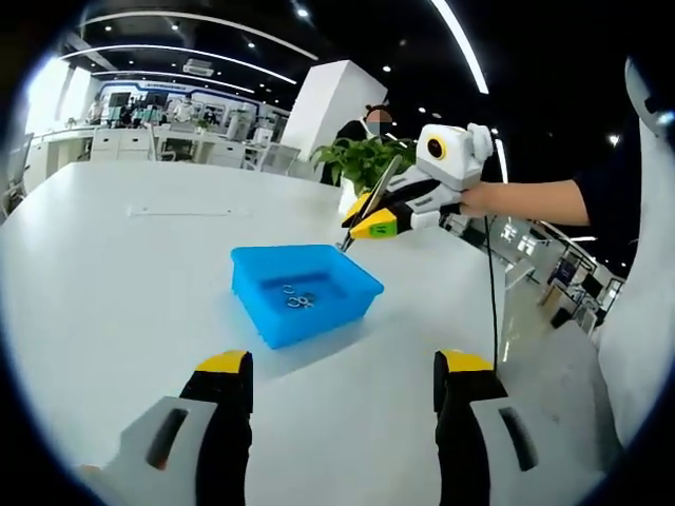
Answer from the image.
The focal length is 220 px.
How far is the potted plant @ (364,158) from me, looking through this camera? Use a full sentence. The potted plant @ (364,158) sits 0.65 metres from the camera.
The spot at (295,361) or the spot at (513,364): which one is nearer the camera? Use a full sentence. Comparing the spot at (295,361) with the spot at (513,364), the nearer to the camera is the spot at (295,361).
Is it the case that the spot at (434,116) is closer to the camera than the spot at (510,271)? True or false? false
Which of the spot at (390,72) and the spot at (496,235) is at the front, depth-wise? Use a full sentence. Of the spot at (390,72) and the spot at (496,235), the shallower in depth is the spot at (390,72).
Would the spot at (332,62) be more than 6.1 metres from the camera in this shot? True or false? false
